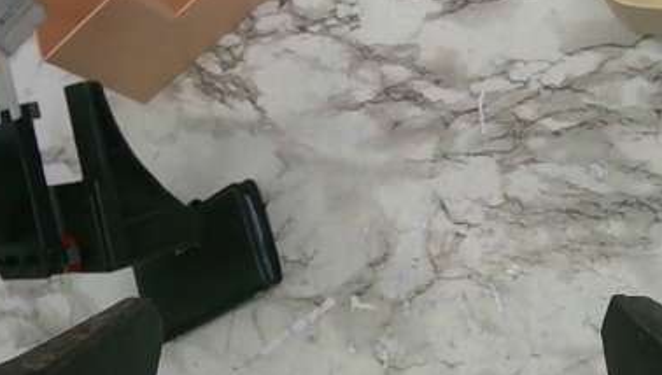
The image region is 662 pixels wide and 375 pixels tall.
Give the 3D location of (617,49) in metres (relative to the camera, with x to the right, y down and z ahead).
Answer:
(0.154, -0.074, 0.395)

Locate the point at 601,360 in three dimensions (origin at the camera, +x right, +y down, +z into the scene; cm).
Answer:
(13.4, 8.5, 35.9)

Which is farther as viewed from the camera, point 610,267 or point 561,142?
point 561,142

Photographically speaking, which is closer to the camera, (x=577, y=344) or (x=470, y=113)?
(x=577, y=344)

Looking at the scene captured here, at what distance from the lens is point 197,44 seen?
57.5 cm

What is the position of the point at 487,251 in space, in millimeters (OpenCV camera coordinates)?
(87, 35, 410)

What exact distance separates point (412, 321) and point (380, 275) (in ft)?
0.115

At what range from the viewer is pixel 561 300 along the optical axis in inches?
14.90

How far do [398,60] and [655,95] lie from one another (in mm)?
164

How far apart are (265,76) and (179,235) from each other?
13.8cm

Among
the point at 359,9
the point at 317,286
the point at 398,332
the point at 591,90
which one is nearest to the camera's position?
the point at 591,90

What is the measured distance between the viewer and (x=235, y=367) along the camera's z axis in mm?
492

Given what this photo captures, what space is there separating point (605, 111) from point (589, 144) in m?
0.020

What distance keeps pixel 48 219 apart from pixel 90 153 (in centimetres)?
4.2

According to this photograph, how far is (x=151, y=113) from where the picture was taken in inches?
23.67

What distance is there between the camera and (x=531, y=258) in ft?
1.292

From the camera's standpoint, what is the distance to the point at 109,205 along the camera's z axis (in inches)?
16.10

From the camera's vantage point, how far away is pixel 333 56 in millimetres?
509

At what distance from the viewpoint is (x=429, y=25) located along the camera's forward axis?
471 millimetres

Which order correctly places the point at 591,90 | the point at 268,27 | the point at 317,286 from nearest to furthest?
the point at 591,90
the point at 317,286
the point at 268,27

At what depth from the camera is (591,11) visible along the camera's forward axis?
1.345 ft

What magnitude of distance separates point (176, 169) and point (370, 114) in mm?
167

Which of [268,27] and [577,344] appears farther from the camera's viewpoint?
[268,27]
